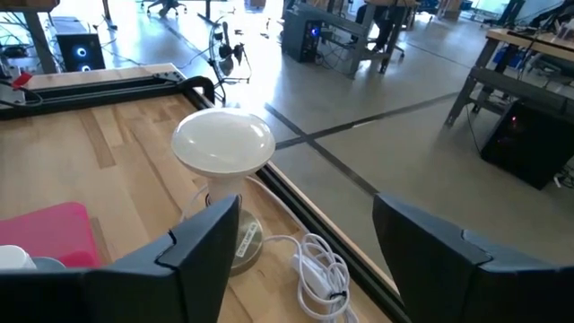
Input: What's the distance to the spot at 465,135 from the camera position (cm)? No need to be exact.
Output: Around 259 centimetres
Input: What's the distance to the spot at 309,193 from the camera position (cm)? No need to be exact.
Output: Around 173 centimetres
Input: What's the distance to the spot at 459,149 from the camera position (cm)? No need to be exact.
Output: Around 239 centimetres
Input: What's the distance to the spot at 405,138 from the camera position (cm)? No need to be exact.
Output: Around 241 centimetres
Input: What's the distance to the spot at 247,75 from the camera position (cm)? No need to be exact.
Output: Around 285 centimetres
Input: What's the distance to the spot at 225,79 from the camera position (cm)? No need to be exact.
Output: Around 257 centimetres
